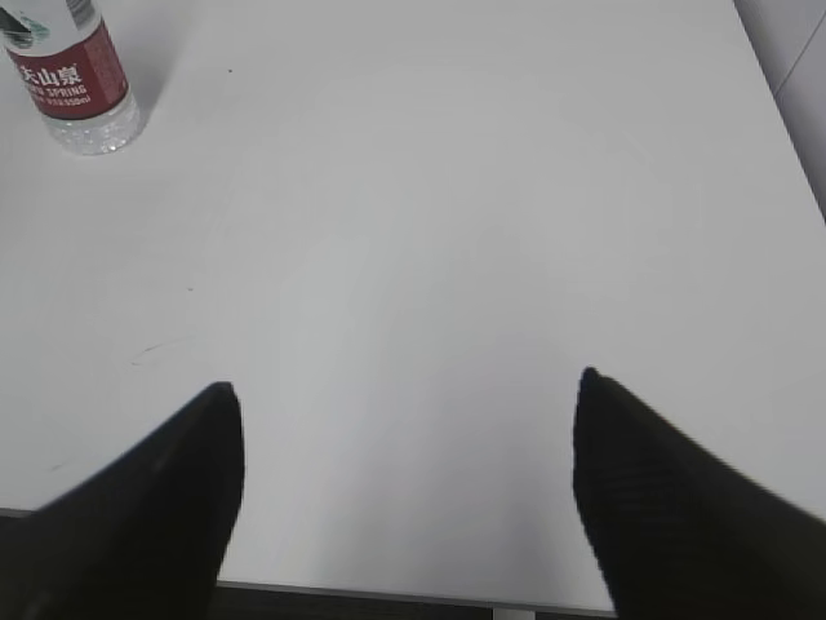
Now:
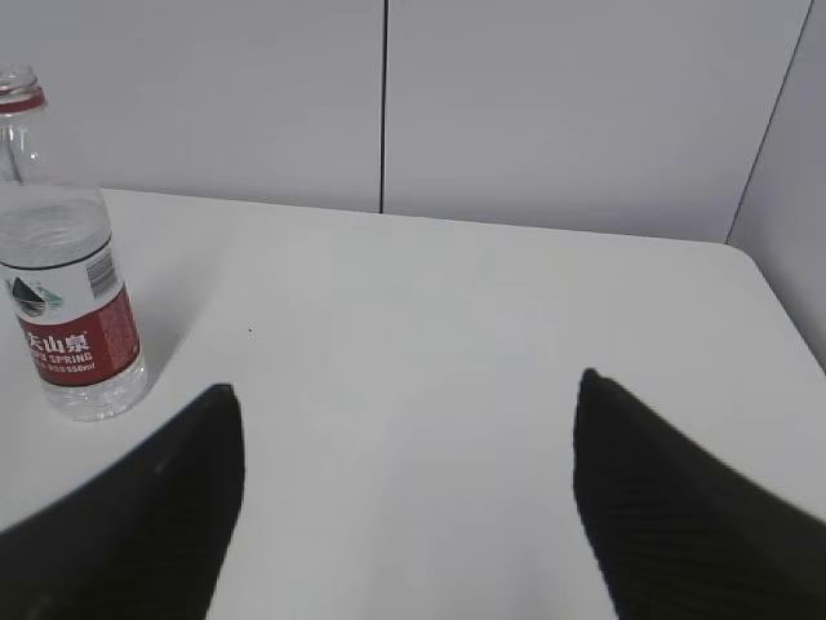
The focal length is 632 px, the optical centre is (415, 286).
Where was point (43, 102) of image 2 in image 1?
out of view
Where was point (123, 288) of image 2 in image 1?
[102, 21]
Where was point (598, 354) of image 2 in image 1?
[566, 90]
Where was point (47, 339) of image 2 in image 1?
[40, 71]
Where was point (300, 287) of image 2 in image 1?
[275, 28]
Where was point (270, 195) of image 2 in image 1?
out of view
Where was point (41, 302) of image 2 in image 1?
[28, 33]
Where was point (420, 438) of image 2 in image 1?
[397, 167]
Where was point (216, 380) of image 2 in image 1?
[204, 118]
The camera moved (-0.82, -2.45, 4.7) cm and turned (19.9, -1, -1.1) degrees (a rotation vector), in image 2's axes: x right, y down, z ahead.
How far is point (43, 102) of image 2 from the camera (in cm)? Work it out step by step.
Match in image 1: out of view, so can't triangulate
Depth by eye ≈ 32.9 cm
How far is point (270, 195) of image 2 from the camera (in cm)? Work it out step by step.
Match in image 1: out of view, so can't triangulate
Depth by eye ≈ 69.0 cm
